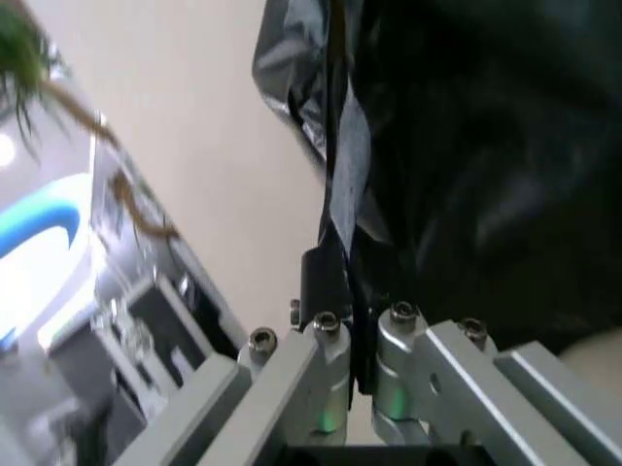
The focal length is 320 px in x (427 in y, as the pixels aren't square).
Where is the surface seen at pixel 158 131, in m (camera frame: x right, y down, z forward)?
(-0.298, -0.156, 0.629)

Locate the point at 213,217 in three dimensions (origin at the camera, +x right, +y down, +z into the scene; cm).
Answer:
(-18.8, -2.6, 63.0)

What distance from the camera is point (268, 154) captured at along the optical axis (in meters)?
0.477

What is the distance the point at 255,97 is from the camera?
17.77 inches

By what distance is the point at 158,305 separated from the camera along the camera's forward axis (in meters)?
1.035

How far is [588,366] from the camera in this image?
31.6cm

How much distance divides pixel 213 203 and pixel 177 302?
0.569 m

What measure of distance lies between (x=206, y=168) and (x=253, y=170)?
0.122 m

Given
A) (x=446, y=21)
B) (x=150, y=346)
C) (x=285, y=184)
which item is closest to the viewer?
(x=446, y=21)

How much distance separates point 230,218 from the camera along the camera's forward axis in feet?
1.954

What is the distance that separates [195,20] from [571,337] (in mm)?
548

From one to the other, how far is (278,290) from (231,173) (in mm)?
180

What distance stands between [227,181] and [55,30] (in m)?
0.539

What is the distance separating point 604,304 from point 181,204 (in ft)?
2.233

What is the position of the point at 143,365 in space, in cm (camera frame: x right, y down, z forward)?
(-50.5, 30.0, 96.5)

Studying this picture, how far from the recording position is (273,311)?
623mm

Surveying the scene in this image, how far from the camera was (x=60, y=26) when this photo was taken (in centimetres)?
70.2

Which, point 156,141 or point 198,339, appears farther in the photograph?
point 198,339

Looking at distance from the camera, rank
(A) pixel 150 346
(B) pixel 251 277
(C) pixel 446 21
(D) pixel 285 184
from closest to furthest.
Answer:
(C) pixel 446 21 → (D) pixel 285 184 → (B) pixel 251 277 → (A) pixel 150 346

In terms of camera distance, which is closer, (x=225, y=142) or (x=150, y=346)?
(x=225, y=142)

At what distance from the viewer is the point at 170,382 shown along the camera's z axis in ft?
3.236

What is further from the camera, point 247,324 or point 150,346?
point 150,346

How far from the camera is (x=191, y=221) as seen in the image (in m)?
0.686
